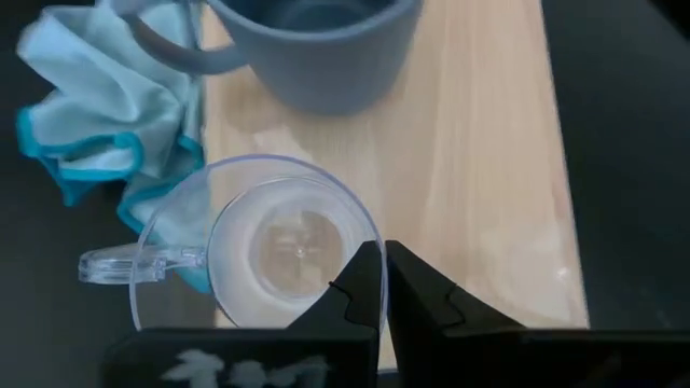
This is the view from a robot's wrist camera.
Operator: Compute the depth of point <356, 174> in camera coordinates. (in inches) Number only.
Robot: 7.6
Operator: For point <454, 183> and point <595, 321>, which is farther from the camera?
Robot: point <595, 321>
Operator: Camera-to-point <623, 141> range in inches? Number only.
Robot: 9.3
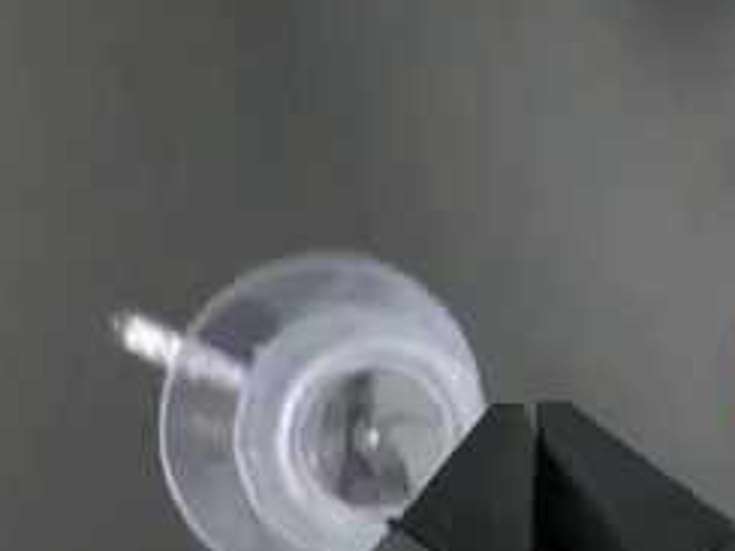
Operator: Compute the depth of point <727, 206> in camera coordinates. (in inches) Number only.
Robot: 11.4
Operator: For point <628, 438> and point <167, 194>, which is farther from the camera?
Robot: point <167, 194>
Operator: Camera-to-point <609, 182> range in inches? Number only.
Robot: 11.7
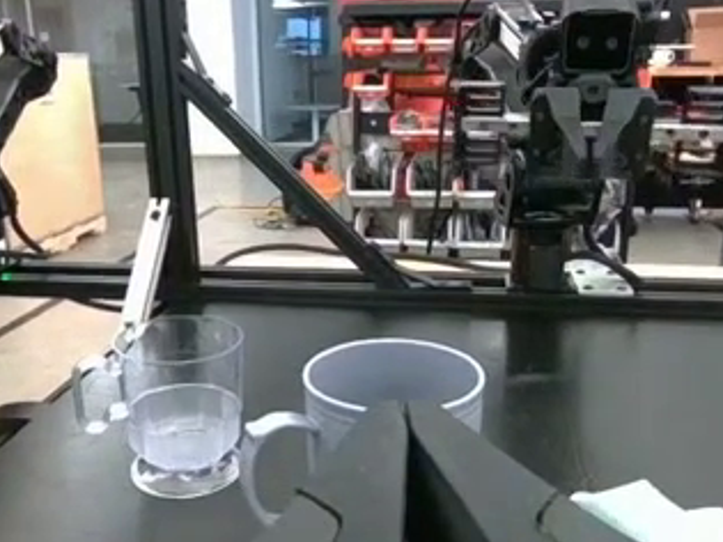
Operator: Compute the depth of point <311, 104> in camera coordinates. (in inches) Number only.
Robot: 192.0
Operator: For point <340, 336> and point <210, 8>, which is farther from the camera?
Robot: point <210, 8>
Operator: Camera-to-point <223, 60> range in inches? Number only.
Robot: 189.2
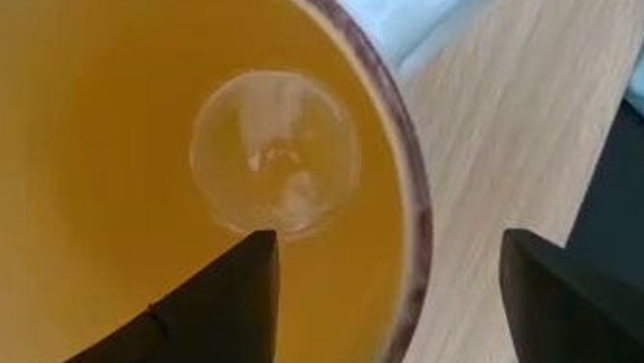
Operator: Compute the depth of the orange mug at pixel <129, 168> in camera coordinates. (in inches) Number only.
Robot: 5.9
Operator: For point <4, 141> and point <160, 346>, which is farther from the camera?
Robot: point <4, 141>
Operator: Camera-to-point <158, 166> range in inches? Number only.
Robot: 6.3
